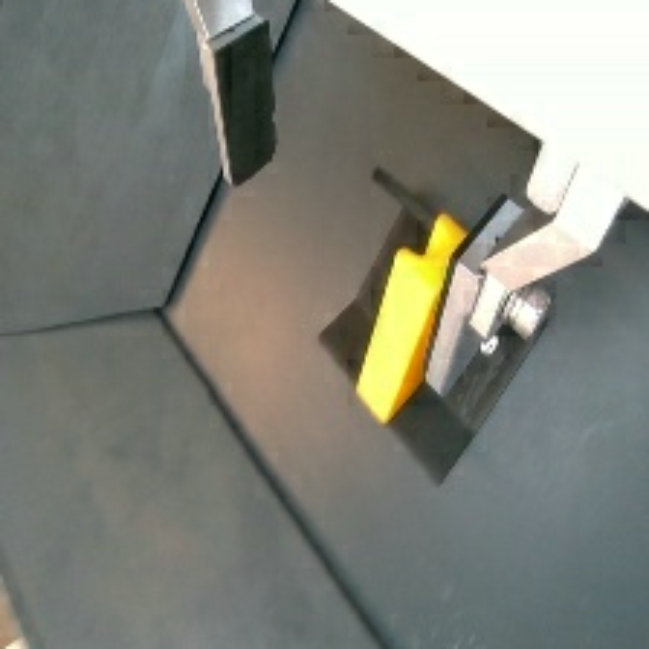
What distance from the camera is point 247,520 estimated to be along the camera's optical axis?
39.1 centimetres

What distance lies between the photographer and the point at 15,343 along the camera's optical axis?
45.8cm

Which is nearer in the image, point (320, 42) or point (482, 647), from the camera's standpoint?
point (482, 647)

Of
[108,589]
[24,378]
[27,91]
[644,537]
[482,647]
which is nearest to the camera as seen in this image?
[644,537]

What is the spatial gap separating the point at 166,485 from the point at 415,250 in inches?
10.44

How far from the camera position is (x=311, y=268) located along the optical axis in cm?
39.3

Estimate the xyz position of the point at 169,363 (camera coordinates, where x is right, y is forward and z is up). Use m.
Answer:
(-0.157, 0.453, -0.030)

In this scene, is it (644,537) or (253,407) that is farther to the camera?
(253,407)

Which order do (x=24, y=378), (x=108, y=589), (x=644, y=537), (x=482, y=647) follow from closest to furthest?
(x=644, y=537), (x=482, y=647), (x=108, y=589), (x=24, y=378)

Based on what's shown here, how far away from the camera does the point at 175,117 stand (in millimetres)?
409

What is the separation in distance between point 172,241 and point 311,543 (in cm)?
25.4

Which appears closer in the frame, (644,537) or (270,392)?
(644,537)

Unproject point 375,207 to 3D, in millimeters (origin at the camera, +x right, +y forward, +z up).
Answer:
(40, 365, 70)

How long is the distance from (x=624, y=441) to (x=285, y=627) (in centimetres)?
26.4

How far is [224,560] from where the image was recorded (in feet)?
1.231

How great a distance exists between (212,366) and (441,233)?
0.264 meters

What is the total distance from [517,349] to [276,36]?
0.280m

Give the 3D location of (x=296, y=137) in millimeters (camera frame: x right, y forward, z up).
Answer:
(-24, 399, 123)

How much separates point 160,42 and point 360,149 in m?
0.187

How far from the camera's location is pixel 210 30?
136 mm

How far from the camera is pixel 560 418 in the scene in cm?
30.3

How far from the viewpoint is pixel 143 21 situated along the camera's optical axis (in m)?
0.381

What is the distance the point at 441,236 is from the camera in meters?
0.267
